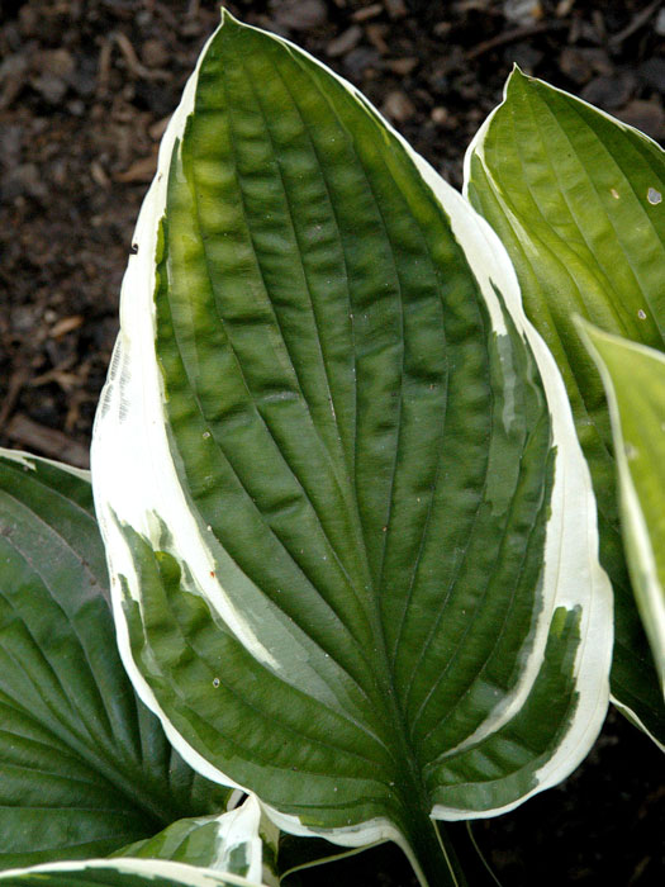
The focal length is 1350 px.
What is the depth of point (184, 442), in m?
0.178
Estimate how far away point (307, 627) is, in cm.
18.8
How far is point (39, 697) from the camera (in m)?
0.202
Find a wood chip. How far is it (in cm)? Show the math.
Pixel: (47, 441)
Edge pixels: (9, 423), (89, 460)
Size in the image = √((89 − 9)² + (460 − 423)²) = 88 px
Real size ≈ 2.0 cm
Depth = focal length × real size / size in the image = 1350 × 2.0 / 88 = 30.7 cm
